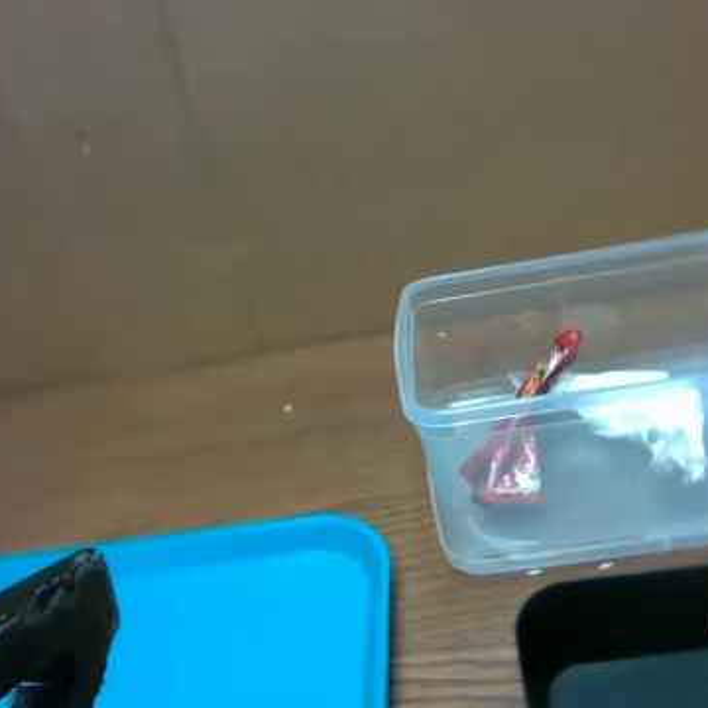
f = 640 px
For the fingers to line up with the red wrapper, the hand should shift 0.040 m right.
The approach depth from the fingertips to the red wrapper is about 0.184 m.
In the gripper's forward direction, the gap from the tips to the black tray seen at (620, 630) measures 0.128 m.
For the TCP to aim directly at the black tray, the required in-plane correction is 0.087 m right and 0.151 m down.
